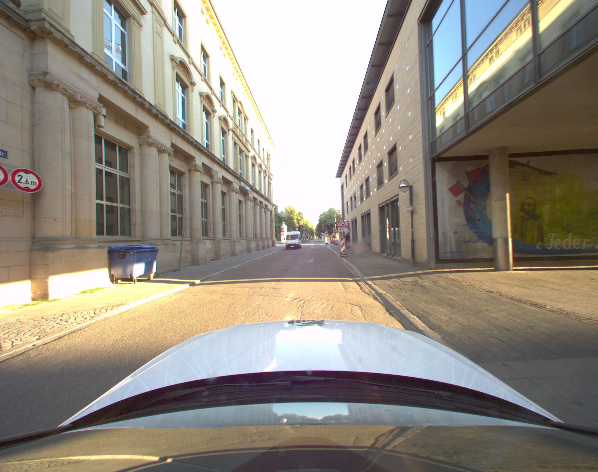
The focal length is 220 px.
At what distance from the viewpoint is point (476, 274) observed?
714 cm

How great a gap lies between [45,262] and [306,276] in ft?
25.0

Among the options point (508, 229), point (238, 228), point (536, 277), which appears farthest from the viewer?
point (238, 228)

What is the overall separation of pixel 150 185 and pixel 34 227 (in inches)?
168

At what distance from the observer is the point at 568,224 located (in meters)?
8.21

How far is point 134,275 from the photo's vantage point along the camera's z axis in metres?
7.94

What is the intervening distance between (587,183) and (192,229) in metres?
17.8

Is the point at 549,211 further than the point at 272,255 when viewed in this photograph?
No

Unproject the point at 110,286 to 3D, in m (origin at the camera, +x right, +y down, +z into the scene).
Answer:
(-6.45, 1.72, 7.51)

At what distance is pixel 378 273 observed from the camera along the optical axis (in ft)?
28.8

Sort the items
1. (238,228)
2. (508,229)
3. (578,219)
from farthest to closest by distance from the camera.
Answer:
(238,228) → (578,219) → (508,229)

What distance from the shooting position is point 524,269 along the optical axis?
759cm

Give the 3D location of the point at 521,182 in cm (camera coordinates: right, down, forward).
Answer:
(813, -191, 834)

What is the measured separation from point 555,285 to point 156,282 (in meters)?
11.9

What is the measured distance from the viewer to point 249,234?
78.5 feet

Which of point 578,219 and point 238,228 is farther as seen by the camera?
point 238,228

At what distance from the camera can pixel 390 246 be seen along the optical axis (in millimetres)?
12867

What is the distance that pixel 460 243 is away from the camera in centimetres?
845

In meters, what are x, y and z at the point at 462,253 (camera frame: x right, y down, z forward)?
(6.01, 0.69, 8.44)

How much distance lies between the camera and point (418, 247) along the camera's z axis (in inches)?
368

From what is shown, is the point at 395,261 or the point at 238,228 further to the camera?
the point at 238,228

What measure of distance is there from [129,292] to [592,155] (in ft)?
54.4

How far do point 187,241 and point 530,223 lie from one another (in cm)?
1587
